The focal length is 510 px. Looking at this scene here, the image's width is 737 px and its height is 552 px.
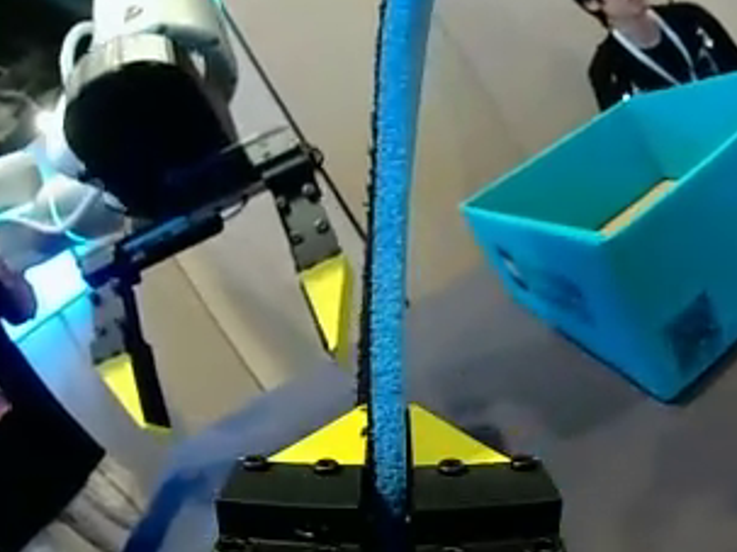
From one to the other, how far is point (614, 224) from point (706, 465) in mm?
459

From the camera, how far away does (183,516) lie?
0.605 metres

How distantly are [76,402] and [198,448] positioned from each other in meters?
1.451

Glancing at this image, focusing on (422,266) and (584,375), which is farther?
(422,266)

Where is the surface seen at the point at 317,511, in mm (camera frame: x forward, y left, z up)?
(74, 8, -37)

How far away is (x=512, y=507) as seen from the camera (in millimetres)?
73

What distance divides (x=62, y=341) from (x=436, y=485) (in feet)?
7.210

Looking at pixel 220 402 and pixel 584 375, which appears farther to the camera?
pixel 220 402

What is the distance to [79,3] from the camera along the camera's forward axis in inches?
181.30

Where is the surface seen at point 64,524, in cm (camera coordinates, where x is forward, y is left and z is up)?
(82.7, 62.0, -52.4)

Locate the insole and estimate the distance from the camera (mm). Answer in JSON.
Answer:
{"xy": [400, 110], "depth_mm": 82}

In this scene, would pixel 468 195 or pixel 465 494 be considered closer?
pixel 465 494

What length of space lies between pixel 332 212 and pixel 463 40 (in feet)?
2.545

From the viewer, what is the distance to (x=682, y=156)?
0.577 m

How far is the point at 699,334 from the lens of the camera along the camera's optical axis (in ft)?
1.007

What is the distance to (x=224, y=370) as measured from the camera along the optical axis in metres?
2.046

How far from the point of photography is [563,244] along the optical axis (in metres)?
0.353

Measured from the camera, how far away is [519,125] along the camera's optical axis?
171.2 centimetres
